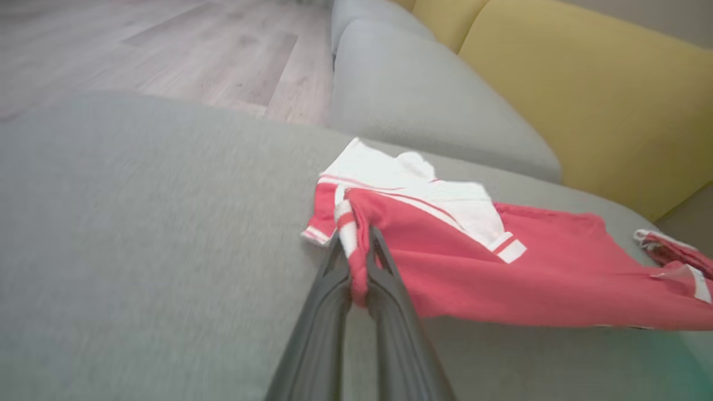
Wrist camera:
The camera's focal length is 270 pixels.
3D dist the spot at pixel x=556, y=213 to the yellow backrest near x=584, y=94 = 588 mm
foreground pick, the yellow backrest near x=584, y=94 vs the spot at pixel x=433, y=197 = The spot at pixel x=433, y=197
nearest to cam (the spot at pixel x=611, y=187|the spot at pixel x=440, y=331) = The spot at pixel x=440, y=331
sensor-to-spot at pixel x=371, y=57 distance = 834 mm
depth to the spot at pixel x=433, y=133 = 579 mm
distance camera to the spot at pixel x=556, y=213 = 358 mm
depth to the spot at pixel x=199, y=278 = 188 mm
